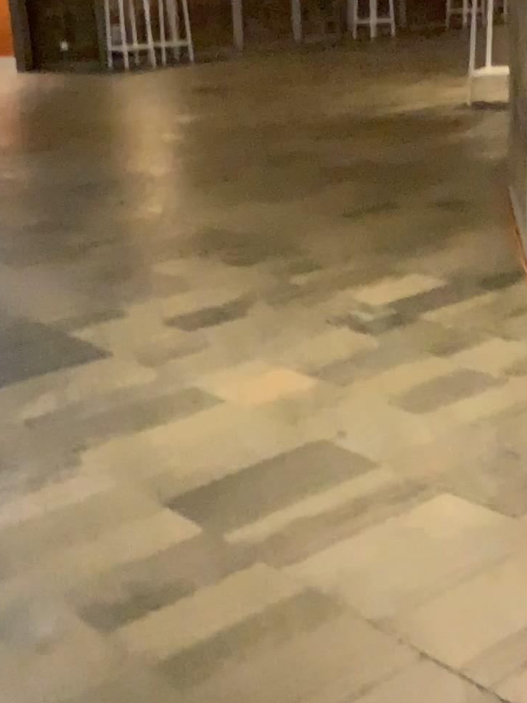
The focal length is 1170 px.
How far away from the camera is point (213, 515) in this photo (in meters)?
3.10

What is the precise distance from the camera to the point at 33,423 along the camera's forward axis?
148 inches

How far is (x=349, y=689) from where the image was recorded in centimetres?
236

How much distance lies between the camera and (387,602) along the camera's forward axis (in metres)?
2.66

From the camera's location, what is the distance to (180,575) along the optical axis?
9.25 feet

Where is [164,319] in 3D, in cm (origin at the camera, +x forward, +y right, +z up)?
(466, -40, 13)

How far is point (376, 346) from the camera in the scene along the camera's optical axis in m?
4.26

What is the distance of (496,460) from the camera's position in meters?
3.34

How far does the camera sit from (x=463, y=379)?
3.94 meters

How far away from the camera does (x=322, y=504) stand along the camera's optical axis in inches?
123
